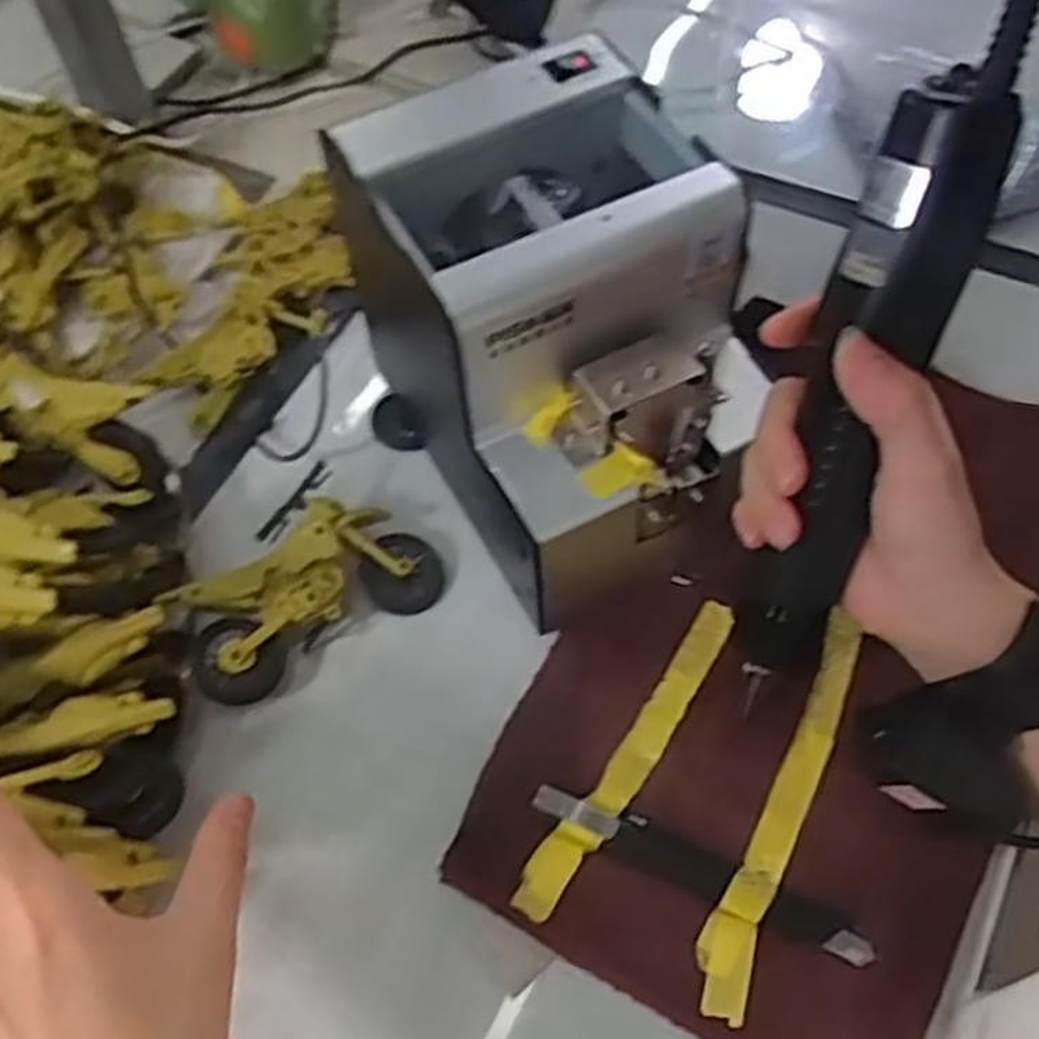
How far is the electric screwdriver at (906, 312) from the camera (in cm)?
33.7
